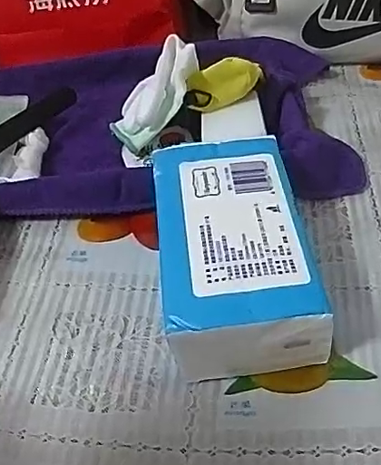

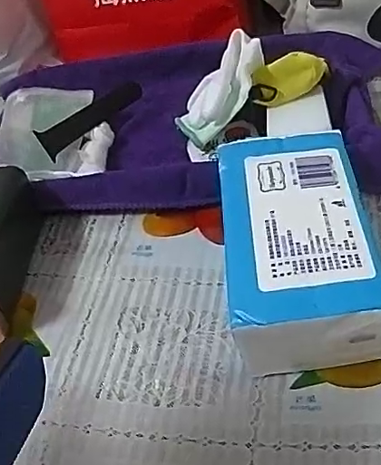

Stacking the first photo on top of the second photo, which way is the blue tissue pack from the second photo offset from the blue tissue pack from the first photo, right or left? right
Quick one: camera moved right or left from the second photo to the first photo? right
